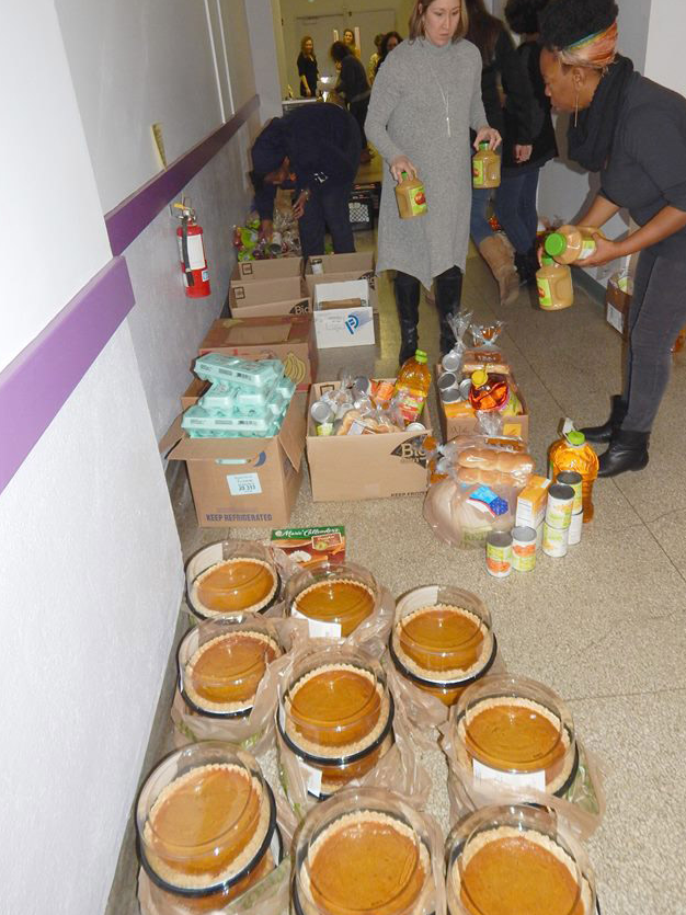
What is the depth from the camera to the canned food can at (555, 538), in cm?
200.8
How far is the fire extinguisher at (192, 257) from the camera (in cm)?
260.4
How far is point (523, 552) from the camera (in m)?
1.966
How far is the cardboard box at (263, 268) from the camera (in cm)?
370.1
